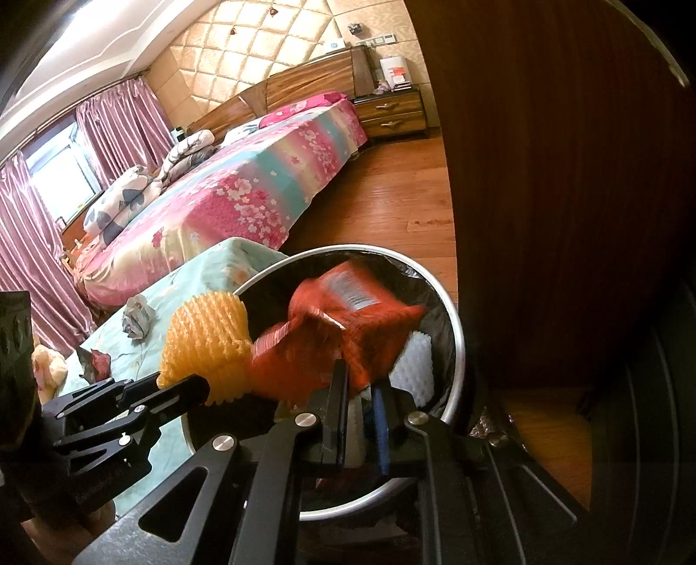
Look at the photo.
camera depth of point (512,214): 263 millimeters
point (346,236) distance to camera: 1163 millimeters
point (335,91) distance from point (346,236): 1502 millimeters
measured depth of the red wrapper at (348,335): 107 millimeters
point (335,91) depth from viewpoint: 1683 millimeters
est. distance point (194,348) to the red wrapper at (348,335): 103 millimeters
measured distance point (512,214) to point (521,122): 110 millimeters
